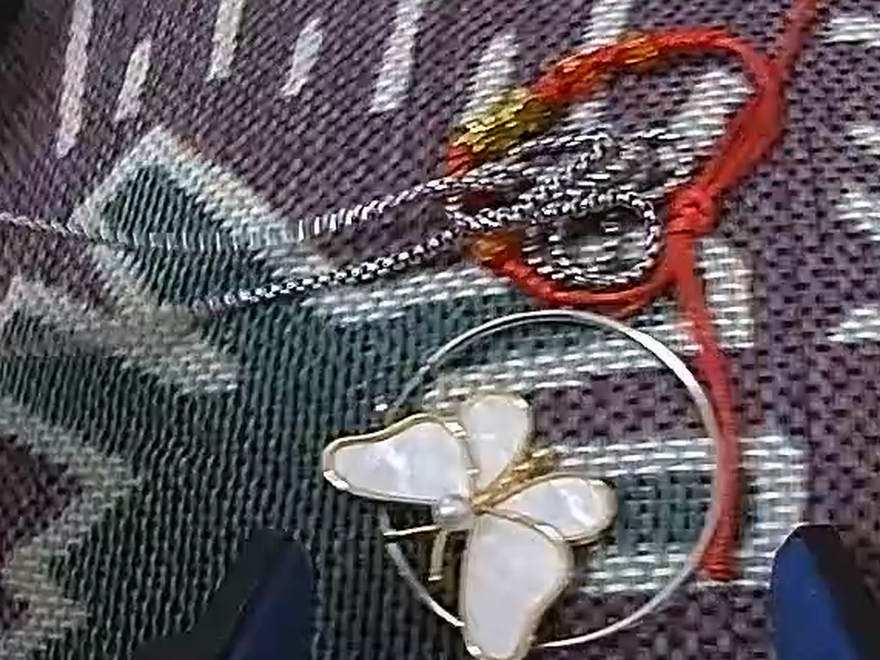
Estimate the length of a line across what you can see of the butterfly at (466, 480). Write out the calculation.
Real size ≈ 3.3 cm
Edges: (413, 415), (558, 593)
Apparent size = √((558 − 413)² + (593 − 415)²) = 230 px
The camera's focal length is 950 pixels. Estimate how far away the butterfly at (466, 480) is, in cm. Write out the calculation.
Distance from the camera = focal length × real size / apparent size = 950 × 3.3 / 230 = 13.6 cm
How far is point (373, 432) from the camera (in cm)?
14.4
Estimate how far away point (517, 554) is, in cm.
12.7
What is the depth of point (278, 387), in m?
0.152
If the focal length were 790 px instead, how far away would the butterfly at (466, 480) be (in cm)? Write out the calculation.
Distance from the camera = focal length × real size / apparent size = 790 × 3.3 / 230 = 11.3 cm
